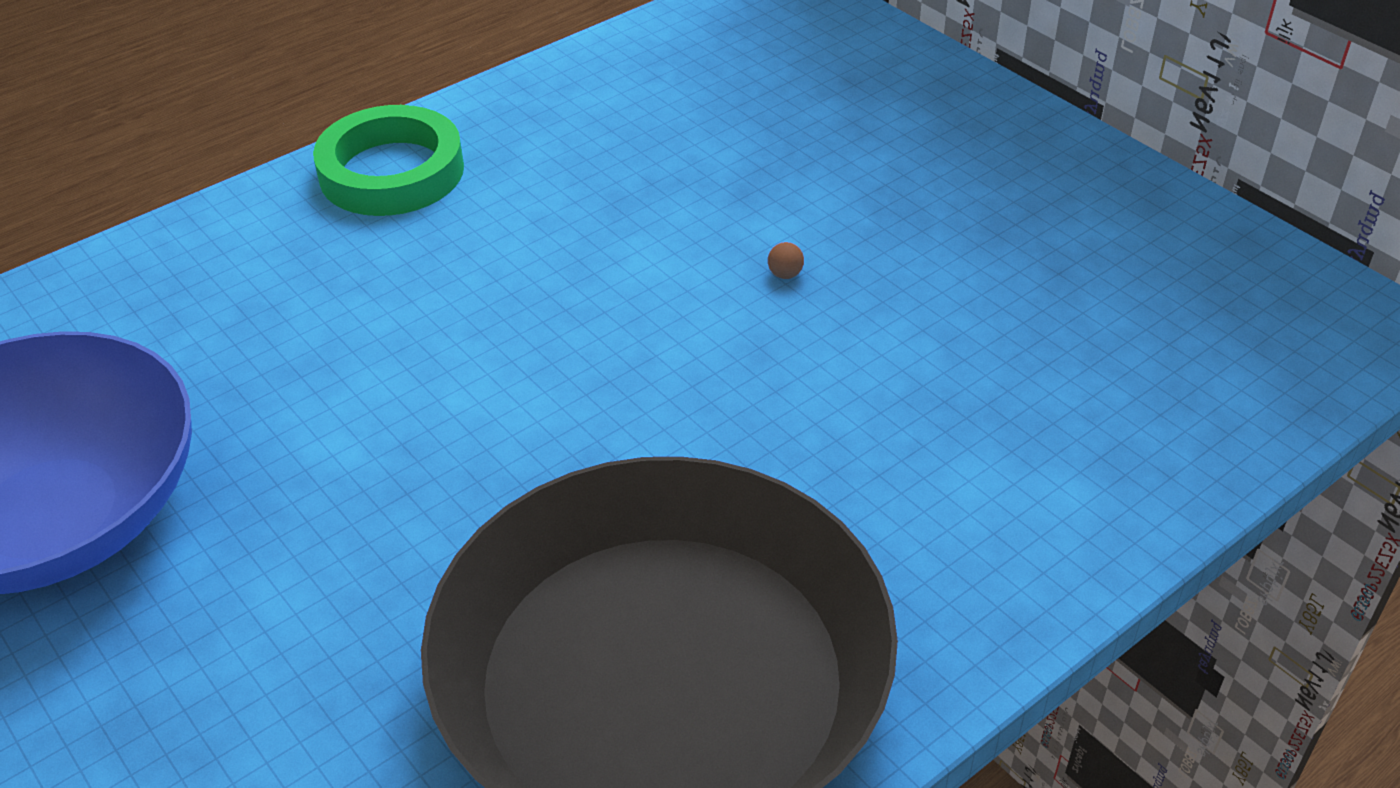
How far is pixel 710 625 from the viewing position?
0.800m

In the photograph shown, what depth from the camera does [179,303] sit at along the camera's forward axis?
1006mm

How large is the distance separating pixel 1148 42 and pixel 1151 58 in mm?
12

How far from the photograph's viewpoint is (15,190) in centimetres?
257.1

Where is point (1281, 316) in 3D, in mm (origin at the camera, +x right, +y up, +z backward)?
(385, 51, -979)

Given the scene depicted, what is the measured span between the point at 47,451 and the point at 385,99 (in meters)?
1.957

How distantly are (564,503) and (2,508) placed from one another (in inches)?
13.26

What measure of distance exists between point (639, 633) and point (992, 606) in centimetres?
19.4

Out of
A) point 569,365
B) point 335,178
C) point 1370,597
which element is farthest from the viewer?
point 1370,597

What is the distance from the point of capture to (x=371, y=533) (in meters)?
0.856

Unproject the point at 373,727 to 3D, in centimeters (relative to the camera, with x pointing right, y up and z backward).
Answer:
(-16.8, -17.2, -76.2)

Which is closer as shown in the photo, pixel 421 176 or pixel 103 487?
pixel 103 487

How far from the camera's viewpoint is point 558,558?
2.718 ft

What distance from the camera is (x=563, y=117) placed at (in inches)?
45.65

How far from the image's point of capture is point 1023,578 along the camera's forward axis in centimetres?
82.5

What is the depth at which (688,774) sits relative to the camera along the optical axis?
28.94 inches

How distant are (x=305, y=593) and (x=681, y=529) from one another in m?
0.213

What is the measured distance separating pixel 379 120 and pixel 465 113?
7.4cm

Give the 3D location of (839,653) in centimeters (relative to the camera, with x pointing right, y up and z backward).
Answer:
(7.4, -13.7, -78.3)

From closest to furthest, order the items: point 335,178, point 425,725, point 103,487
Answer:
point 425,725
point 103,487
point 335,178

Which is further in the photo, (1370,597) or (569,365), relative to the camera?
(1370,597)

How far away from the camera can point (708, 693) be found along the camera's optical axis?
769mm
